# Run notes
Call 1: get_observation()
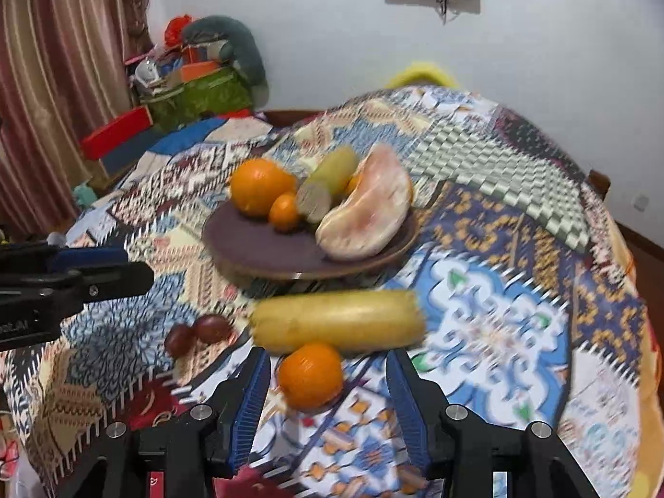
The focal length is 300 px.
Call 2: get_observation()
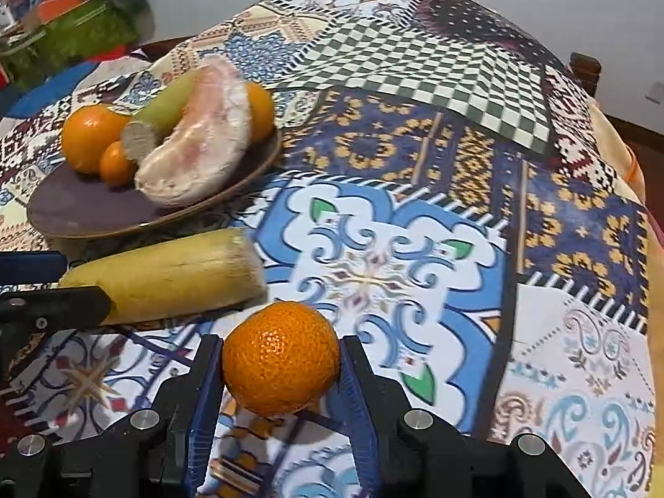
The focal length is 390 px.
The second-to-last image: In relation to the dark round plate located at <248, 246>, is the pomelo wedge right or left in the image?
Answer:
Right
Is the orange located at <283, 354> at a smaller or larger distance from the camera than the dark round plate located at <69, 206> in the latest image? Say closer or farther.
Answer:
Closer
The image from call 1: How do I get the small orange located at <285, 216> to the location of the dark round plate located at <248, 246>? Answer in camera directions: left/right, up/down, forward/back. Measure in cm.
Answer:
Left 3.3 cm; down 2.5 cm; forward 0.1 cm
